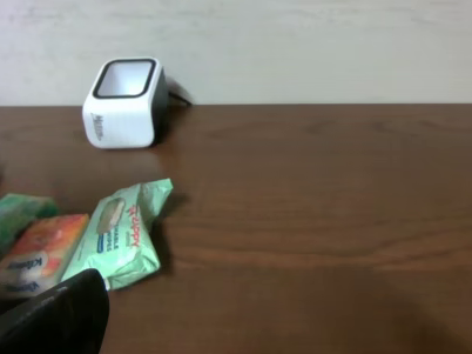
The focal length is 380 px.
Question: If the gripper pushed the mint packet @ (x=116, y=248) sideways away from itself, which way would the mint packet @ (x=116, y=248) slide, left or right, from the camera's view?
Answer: left

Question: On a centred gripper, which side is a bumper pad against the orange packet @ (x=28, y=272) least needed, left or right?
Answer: right

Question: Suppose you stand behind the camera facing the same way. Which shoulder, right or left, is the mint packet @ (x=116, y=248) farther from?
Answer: right

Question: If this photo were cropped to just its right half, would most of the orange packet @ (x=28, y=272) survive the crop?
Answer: no

